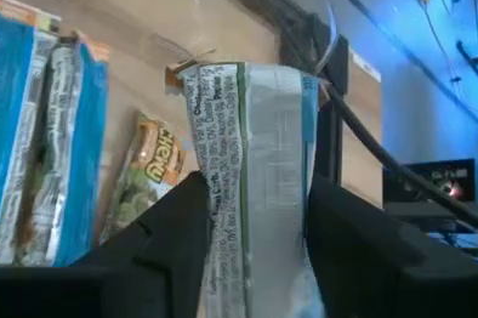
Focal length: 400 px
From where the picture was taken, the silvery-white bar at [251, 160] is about 9.4 cm away.
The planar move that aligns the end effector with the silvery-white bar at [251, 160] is 0.2 cm to the left and 1.3 cm up.
